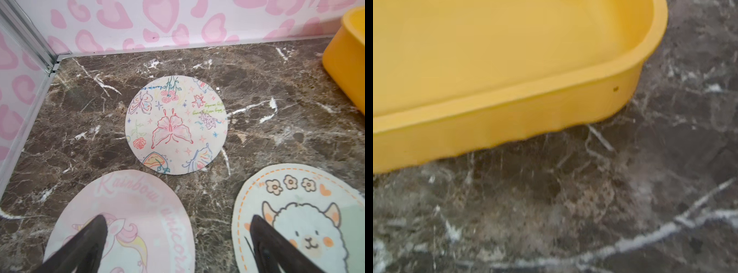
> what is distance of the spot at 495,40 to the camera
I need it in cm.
around 29.2 centimetres
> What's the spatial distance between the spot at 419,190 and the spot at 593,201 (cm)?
around 11.0 centimetres
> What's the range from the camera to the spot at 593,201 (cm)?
around 23.0 centimetres
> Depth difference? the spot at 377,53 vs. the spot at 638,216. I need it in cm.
around 7.2 centimetres
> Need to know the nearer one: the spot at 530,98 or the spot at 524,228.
the spot at 530,98
